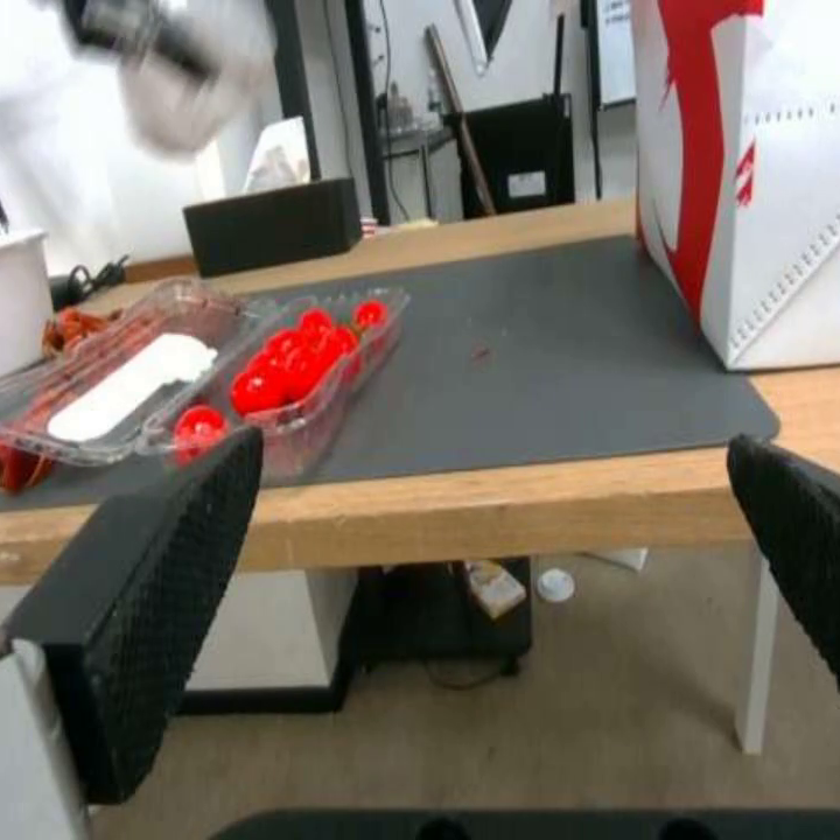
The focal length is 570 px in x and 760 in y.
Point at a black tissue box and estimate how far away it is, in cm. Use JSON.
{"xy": [309, 219], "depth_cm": 79.1}
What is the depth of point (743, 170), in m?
0.268
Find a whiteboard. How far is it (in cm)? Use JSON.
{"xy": [620, 83], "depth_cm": 238.3}
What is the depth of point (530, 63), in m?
2.600
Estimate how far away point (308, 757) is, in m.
1.141
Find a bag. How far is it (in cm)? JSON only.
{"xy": [823, 135], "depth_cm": 25.9}
